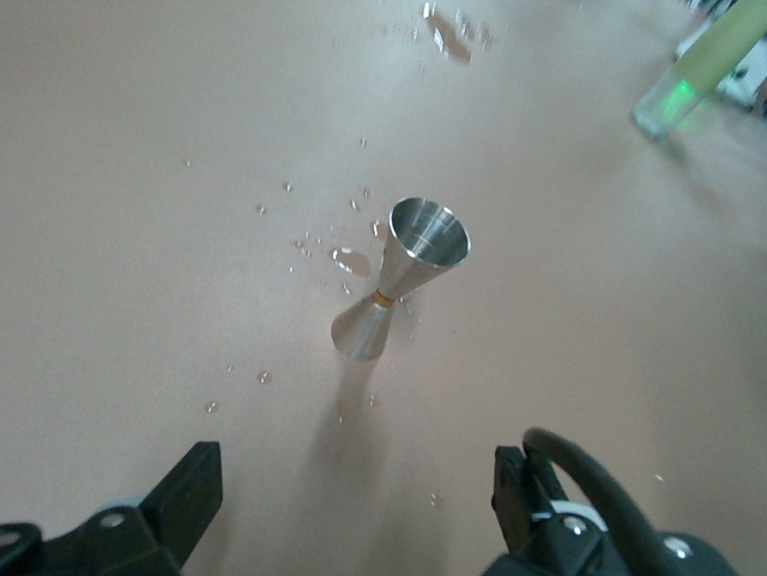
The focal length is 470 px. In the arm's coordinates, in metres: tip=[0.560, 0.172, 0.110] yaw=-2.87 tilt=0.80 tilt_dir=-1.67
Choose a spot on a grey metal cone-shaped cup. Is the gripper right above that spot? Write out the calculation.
Grey metal cone-shaped cup: pixel (402, 276)
Going straight down, the gripper lands at: (295, 530)
Error right in the image ≈ 0.029 m
Error up in the image ≈ 0.111 m
Image right, in the arm's axes = (cos(yaw), sin(yaw)) = (cos(-2.87), sin(-2.87)) = (-0.963, -0.268)
Image up, in the arm's axes = (-sin(yaw), cos(yaw)) = (0.268, -0.963)
Move = error right * image right + error up * image up = 0.029 * (-0.963, -0.268) + 0.111 * (0.268, -0.963) = (0.002, -0.115) m
Goal = tip + move = (0.560, 0.172) + (0.002, -0.115) = (0.562, 0.057) m
Distance to move = sqrt(0.002^2 + (-0.115)^2) = 0.115 m
Lined up (within 0.02 m)? 0.115 >= 0.02, so no
